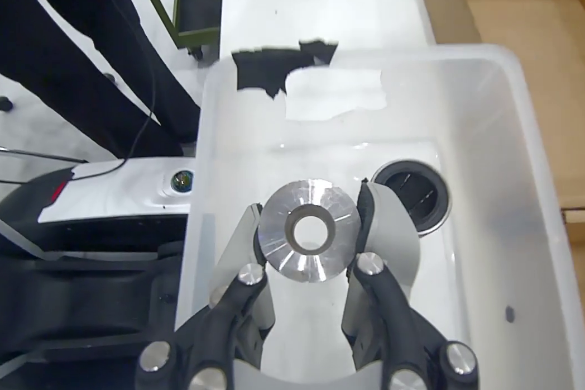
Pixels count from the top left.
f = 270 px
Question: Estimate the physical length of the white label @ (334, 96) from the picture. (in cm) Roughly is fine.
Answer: Roughly 7cm

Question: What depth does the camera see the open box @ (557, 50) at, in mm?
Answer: Roughly 268mm

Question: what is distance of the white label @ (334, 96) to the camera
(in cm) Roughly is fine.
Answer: Roughly 20cm

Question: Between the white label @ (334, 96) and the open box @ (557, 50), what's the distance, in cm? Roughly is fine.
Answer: Roughly 28cm

